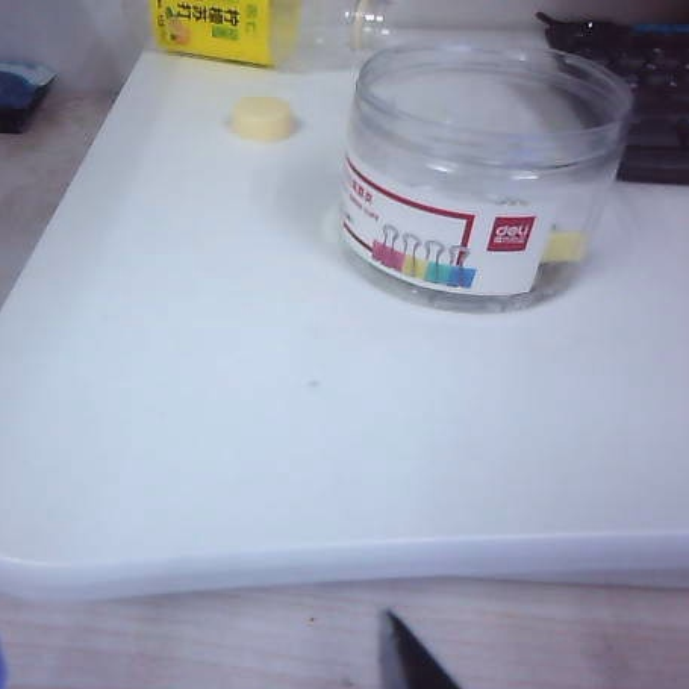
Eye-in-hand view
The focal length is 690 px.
fingertip-to-yellow box at column 227, row 28 distance: 425 mm
